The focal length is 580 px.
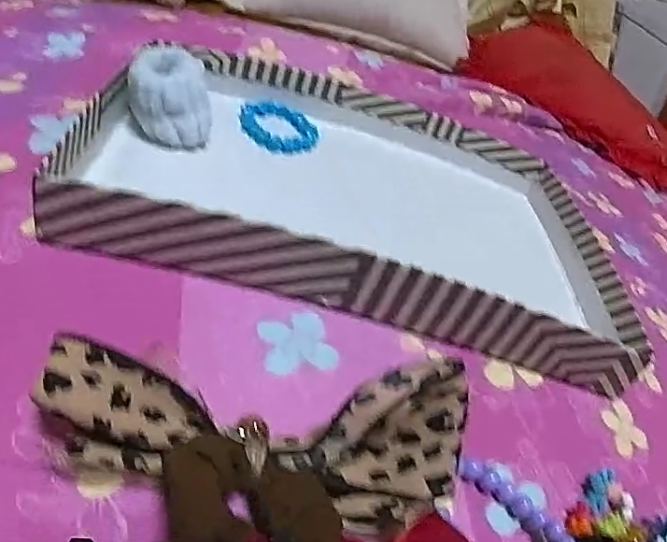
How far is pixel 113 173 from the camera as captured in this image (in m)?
0.305

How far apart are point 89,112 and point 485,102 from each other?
17.92 inches

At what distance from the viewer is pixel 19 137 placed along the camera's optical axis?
316 mm

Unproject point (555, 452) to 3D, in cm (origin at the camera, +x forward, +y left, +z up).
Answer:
(25.5, -11.1, -7.9)

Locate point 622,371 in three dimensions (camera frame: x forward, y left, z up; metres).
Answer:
(0.290, -0.164, -0.044)

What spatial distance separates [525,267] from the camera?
0.381 m

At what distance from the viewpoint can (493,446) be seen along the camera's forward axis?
0.243 m

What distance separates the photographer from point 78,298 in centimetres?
22.7

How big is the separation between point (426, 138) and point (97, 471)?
0.369 meters

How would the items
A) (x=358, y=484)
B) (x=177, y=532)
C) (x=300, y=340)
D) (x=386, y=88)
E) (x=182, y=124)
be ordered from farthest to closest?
1. (x=386, y=88)
2. (x=182, y=124)
3. (x=300, y=340)
4. (x=358, y=484)
5. (x=177, y=532)

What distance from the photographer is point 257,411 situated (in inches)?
8.34

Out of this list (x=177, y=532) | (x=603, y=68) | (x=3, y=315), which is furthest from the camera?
(x=603, y=68)

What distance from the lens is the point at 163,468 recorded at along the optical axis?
15.4cm

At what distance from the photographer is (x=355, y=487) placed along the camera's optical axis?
7.21 inches

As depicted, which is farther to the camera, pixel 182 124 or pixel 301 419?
pixel 182 124

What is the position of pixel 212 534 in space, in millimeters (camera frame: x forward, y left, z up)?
(140, 31, -70)

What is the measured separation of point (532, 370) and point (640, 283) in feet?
0.780

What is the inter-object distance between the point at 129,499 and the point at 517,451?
0.172 metres

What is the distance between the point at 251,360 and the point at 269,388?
0.015m

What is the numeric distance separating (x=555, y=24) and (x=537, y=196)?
2.465 feet

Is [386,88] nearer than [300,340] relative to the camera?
No

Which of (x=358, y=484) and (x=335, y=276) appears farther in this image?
(x=335, y=276)

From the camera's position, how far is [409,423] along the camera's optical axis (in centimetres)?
18.7
